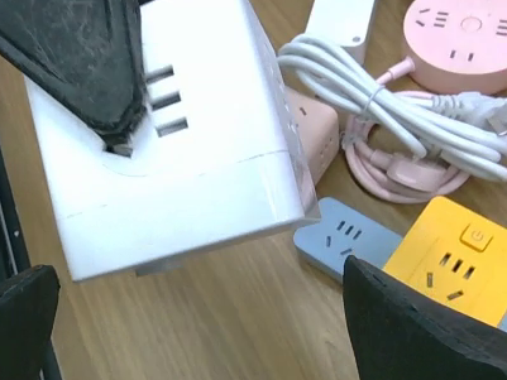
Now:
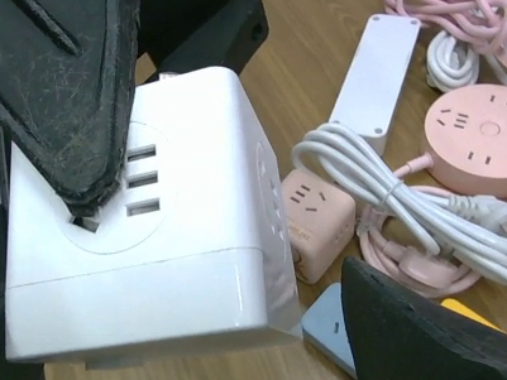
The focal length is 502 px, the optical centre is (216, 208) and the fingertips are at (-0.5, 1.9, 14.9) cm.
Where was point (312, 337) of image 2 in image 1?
[306, 254]
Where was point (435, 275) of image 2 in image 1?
[423, 178]
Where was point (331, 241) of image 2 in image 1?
[316, 157]
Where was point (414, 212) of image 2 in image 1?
[398, 117]
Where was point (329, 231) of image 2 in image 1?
[313, 146]
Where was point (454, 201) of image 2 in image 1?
[438, 101]
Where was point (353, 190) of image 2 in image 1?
[334, 101]
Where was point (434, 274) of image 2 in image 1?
[422, 177]
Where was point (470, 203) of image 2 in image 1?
[455, 102]
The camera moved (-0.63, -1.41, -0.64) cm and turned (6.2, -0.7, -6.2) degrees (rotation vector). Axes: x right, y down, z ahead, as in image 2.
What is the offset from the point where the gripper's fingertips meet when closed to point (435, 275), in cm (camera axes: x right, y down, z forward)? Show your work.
Same point in image 1: (423, 178)
Lens distortion: small
With the camera's turn undone = (423, 178) rotated by (-6.2, 0.7, 6.2) degrees = (430, 255)
Shift in y = 255 - 275 = -20 px
Pixels from centre = 255 - 208 = 47 px
Depth = (focal length * move down - pixels from centre * move ahead) / shift = (502 * (-1.41) - 47 * (-0.64)) / (-20) = (-707.82 - (-30.08)) / (-20) = -677.74 / (-20) = 33.9 cm
Right of the camera ~ 15.0 cm
Down from the camera ~ 4.6 cm
From the fingertips = (right, down, depth) - fingertips = (15.0, 4.6, 33.9) - (-0.5, 1.9, 14.9) = (15.5, 2.7, 19.0) cm
Is that point where the fingertips would close? no
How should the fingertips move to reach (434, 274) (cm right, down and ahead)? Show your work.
Same point in image 1: (422, 177)
Lens distortion: small
With the camera's turn undone = (422, 177) rotated by (-6.2, 0.7, 6.2) degrees = (429, 254)
Shift in y = 254 - 274 = -20 px
Pixels from centre = 254 - 208 = 46 px
Depth = (focal length * move down - pixels from centre * move ahead) / shift = (502 * (-1.41) - 46 * (-0.64)) / (-20) = (-707.82 - (-29.44)) / (-20) = -678.38 / (-20) = 33.9 cm
Right of the camera ~ 14.9 cm
Down from the camera ~ 4.6 cm
From the fingertips = (right, down, depth) - fingertips = (14.9, 4.6, 33.9) - (-0.5, 1.9, 14.9) = (15.4, 2.7, 19.0) cm
Is that point where the fingertips would close? no
